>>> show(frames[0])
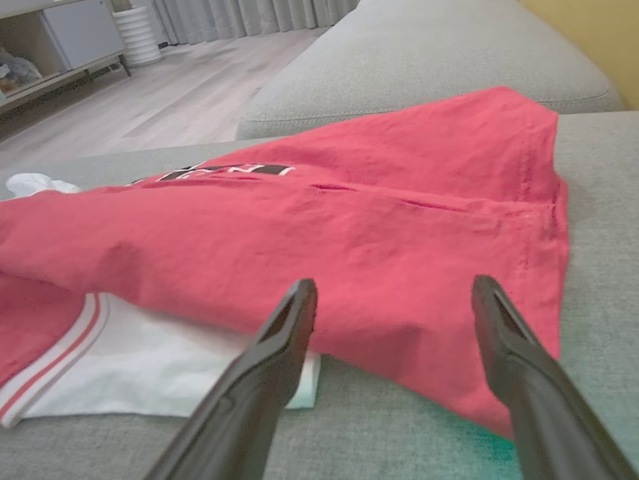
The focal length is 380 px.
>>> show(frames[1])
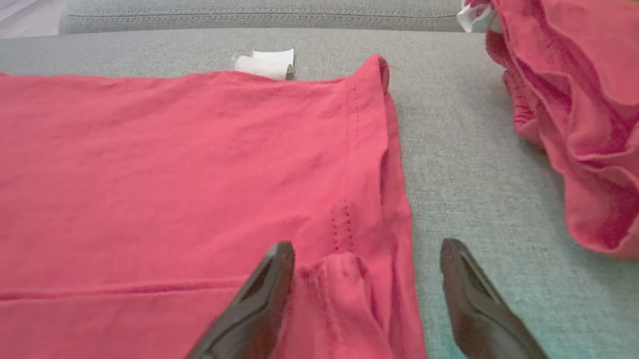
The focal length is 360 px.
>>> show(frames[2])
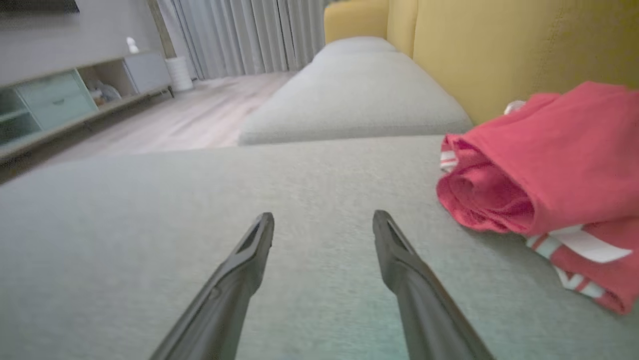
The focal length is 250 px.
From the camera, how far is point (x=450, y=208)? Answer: 206 mm.
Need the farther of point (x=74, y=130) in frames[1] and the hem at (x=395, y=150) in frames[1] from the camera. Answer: That would be point (x=74, y=130) in frames[1].
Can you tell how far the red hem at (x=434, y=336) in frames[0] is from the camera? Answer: Looks like 120 mm.
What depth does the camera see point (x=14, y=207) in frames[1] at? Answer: Roughly 134 mm from the viewpoint.
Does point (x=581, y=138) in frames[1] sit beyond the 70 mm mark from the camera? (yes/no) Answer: yes
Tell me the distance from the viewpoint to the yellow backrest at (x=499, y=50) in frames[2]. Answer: It's about 489 mm away.
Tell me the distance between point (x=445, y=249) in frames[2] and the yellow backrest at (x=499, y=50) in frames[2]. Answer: Straight line: 539 mm.
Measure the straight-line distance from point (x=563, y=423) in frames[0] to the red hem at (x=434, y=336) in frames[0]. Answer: That's roughly 64 mm.
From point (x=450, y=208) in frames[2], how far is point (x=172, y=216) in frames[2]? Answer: approx 259 mm
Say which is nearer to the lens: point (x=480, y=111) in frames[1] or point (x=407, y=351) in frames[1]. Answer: Point (x=407, y=351) in frames[1] is in front.
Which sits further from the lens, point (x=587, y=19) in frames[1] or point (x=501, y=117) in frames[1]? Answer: Looks like point (x=501, y=117) in frames[1].
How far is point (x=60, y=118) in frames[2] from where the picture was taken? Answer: Looks like 1617 mm.
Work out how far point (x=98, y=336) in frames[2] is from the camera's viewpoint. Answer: Its depth is about 153 mm.
